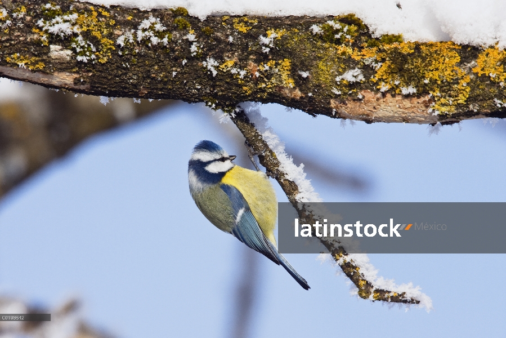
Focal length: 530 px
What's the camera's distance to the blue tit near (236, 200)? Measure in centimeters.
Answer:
Approximately 31.5 centimeters.
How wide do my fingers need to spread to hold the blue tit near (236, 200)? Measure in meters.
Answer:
Looks like 0.044 meters.
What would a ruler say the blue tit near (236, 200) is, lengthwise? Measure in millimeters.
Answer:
I'd say 110 millimeters.
